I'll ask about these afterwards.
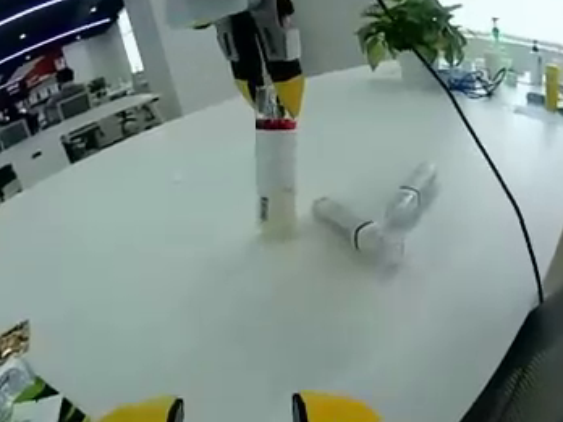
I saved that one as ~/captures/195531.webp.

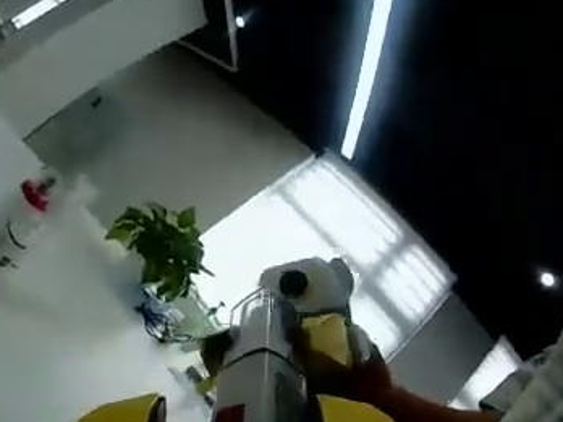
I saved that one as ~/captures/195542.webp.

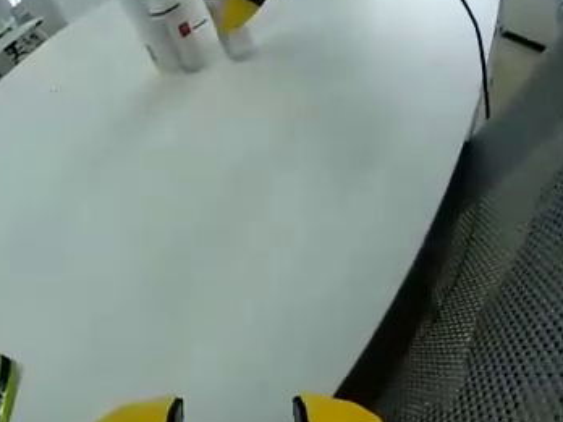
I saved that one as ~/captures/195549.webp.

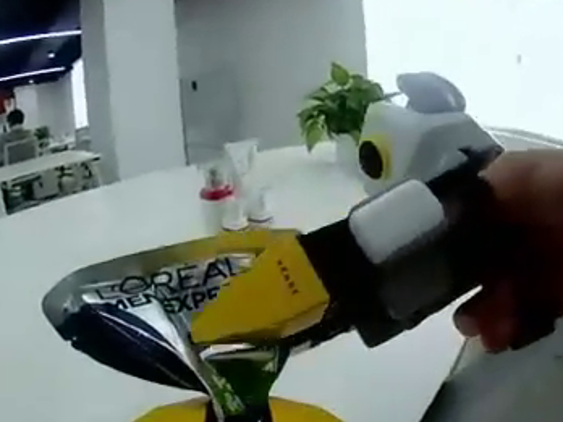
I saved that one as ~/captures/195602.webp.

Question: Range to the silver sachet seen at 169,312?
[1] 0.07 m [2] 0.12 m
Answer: [2]

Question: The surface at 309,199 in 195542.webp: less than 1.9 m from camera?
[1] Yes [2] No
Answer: [2]

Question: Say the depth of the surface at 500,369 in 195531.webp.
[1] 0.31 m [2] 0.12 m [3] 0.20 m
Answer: [3]

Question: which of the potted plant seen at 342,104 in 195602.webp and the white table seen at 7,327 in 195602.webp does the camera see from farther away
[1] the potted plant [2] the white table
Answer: [1]

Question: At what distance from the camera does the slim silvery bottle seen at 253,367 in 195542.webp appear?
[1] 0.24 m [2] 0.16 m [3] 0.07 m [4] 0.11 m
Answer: [4]

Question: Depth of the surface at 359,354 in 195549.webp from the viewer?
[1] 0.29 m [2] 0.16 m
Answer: [2]

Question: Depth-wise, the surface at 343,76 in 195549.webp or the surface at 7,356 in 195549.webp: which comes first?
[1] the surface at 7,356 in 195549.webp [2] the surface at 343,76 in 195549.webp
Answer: [1]

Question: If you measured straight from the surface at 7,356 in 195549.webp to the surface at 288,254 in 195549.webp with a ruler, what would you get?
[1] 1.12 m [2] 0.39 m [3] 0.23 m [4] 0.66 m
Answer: [3]

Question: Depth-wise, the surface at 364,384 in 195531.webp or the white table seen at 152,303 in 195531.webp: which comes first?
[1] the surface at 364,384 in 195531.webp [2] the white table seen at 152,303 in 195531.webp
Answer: [1]

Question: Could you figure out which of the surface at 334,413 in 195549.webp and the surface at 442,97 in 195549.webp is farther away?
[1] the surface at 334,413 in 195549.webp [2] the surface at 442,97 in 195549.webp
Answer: [2]

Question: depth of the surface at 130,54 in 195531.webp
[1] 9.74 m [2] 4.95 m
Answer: [2]

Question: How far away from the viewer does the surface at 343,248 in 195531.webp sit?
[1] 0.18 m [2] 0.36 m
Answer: [2]

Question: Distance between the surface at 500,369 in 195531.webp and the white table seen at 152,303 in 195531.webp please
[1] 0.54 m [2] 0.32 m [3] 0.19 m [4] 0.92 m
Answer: [2]

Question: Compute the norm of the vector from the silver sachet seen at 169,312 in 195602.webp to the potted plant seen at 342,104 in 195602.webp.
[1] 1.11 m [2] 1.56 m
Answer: [1]

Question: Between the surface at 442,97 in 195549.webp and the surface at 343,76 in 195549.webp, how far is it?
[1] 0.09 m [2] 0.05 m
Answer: [1]

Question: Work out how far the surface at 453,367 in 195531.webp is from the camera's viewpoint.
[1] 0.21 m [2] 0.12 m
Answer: [1]

